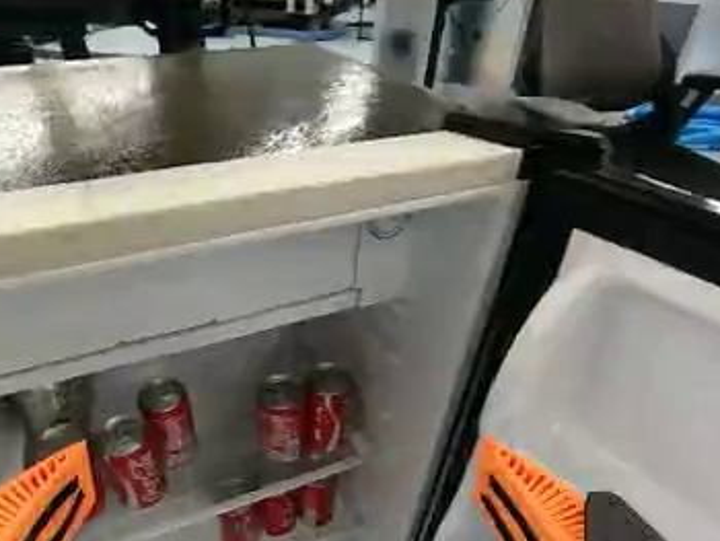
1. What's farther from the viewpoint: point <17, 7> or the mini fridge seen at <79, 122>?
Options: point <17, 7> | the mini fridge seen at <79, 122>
point <17, 7>
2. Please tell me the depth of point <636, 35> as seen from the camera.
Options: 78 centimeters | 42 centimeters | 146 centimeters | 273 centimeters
146 centimeters
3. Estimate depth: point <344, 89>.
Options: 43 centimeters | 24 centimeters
43 centimeters
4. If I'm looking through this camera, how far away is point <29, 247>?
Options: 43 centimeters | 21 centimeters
21 centimeters
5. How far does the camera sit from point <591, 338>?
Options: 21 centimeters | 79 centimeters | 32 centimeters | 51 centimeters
32 centimeters
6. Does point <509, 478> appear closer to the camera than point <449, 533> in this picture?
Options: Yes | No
Yes
